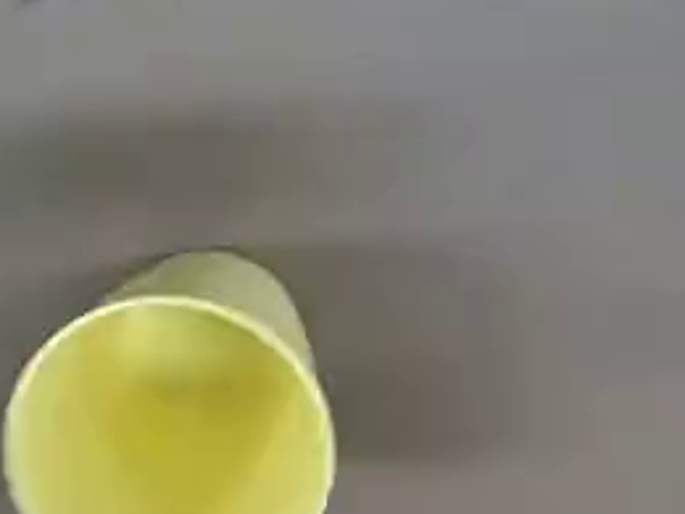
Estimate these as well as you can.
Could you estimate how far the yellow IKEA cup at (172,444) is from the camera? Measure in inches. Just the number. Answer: 11.6
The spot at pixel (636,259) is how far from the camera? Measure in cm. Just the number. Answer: 30.8
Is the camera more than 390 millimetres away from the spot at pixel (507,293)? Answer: no
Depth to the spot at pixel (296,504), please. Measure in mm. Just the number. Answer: 247
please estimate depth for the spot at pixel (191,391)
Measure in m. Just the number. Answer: 0.312
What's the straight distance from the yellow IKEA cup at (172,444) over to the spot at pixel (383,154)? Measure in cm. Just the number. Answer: 10.3
